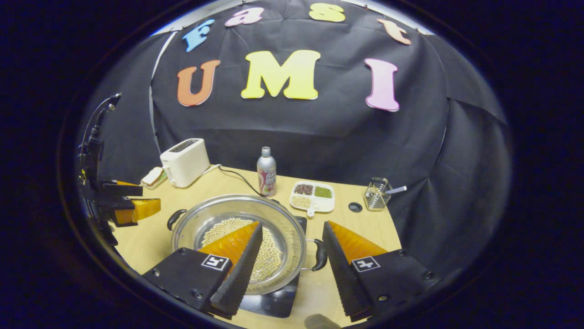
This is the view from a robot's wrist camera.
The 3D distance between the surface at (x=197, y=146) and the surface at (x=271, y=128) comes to 365 mm.
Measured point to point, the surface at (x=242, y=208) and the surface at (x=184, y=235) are 155 mm apart.
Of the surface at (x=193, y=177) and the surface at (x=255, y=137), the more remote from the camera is the surface at (x=255, y=137).
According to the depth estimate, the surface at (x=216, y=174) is 652 mm from the camera.
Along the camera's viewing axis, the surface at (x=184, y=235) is 203 mm out.
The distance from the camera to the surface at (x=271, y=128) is 681 mm.
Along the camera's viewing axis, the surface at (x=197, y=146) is 566 mm out.
